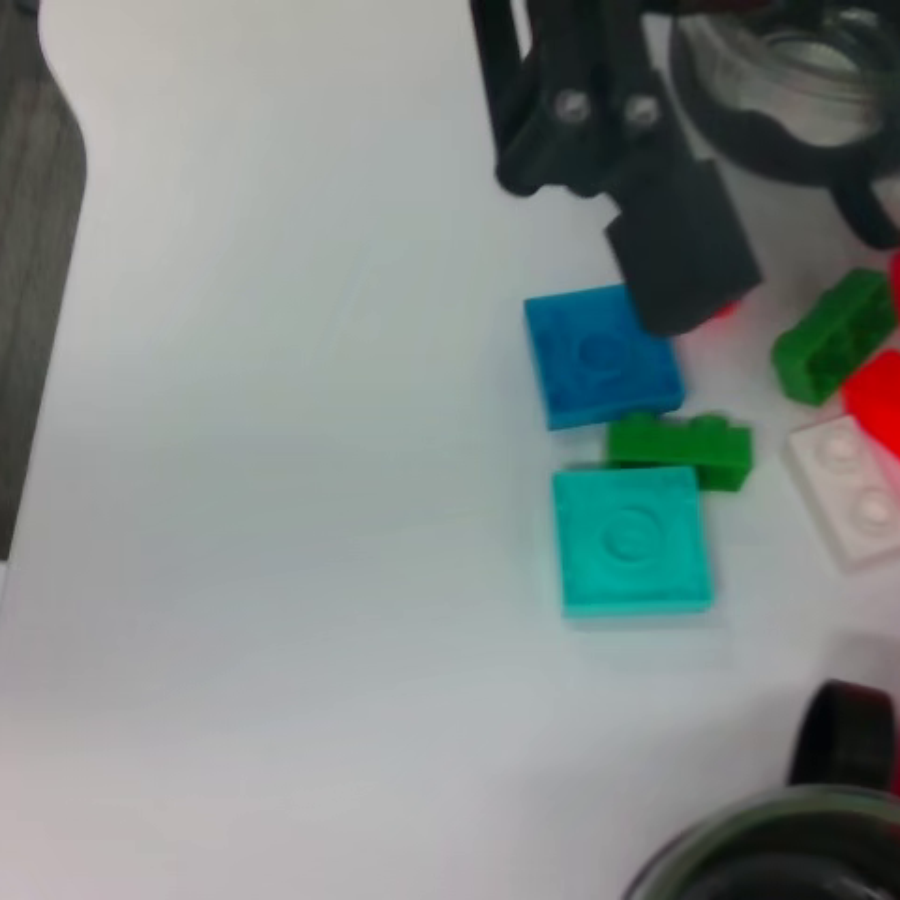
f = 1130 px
Q: What is the length of the white block at its widest or tallest, whichever is longer?
a) 0.070 metres
b) 0.033 metres
A: b
Q: What is the distance between the camera and the white block?
a) 0.122 metres
b) 0.255 metres
A: b
